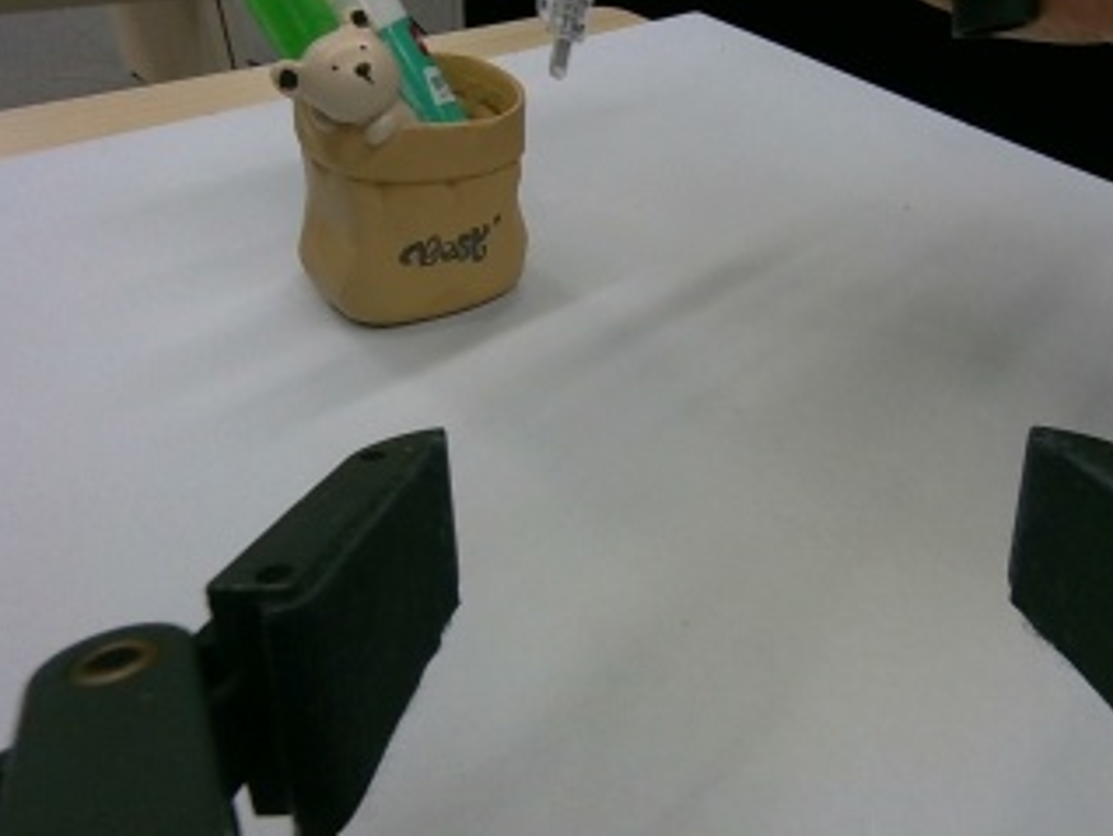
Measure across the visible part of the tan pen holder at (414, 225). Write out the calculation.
Real size ≈ 7.0 cm
Opposite edges: (311, 191), (517, 186)
Size in pixels = √((517 - 311)² + (191 - 186)²) = 206 px
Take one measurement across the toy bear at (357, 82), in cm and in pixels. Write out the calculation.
Real size ≈ 2.9 cm
Opposite edges: (312, 114), (393, 59)
Size in pixels = √((393 - 312)² + (114 - 59)²) = 98 px
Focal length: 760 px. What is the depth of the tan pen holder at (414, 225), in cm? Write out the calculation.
Depth = focal length × real size / size in pixels = 760 × 7.0 / 206 = 25.8 cm
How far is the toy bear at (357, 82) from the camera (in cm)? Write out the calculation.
Depth = focal length × real size / size in pixels = 760 × 2.9 / 98 = 22.5 cm
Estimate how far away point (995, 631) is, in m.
0.226
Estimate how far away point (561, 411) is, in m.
0.266
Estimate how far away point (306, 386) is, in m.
0.256
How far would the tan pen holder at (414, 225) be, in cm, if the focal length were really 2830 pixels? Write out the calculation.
Depth = focal length × real size / size in pixels = 2830 × 7.0 / 206 = 96.2 cm
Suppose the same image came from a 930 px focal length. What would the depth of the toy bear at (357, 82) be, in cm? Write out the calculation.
Depth = focal length × real size / size in pixels = 930 × 2.9 / 98 = 27.5 cm
